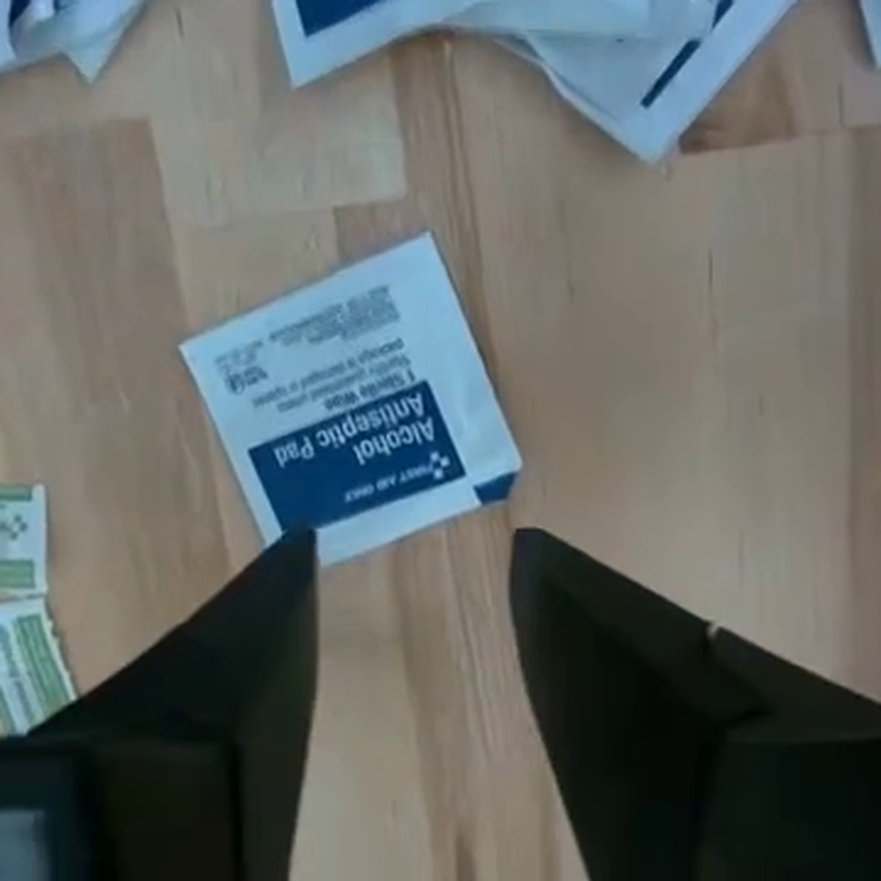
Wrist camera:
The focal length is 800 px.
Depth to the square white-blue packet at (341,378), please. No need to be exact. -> 6 inches
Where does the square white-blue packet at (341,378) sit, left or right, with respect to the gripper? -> left
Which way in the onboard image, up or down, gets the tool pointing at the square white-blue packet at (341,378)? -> up
